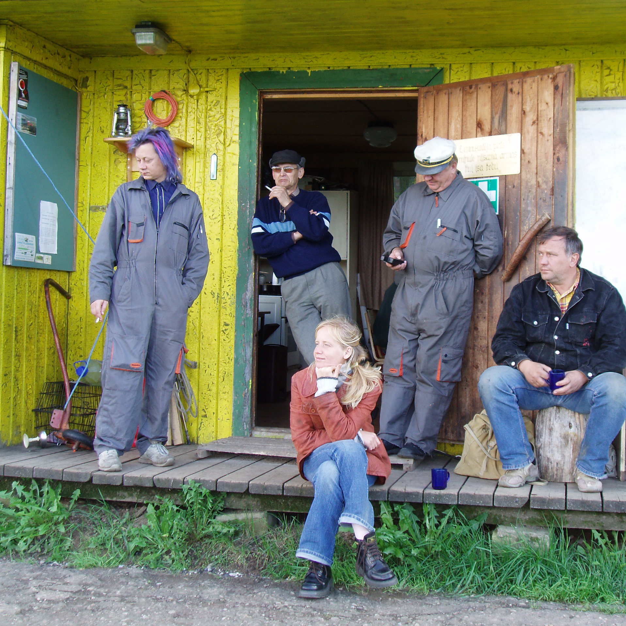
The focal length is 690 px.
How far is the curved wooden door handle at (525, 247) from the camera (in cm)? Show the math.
Endpoints: (546, 213), (501, 279)
Physical size ~ 44.5 cm
Apparent size = sqrt((546 - 501)**2 + (279 - 213)**2) = 80 px
Depth = focal length * physical size / apparent size = 690 * 44.5 / 80 = 383.8 cm
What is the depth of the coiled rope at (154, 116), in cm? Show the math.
Endpoints: (162, 90), (162, 127)
Physical size ~ 24.5 cm
Apparent size = 127 - 90 = 37 px
Depth = focal length * physical size / apparent size = 690 * 24.5 / 37 = 456.9 cm
